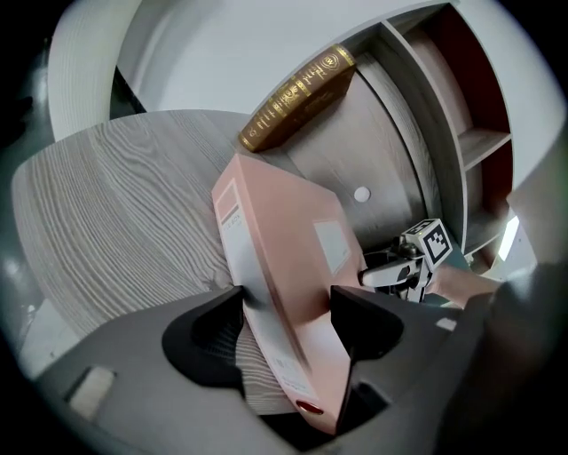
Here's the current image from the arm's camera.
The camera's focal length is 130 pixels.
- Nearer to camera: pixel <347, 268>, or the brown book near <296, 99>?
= pixel <347, 268>
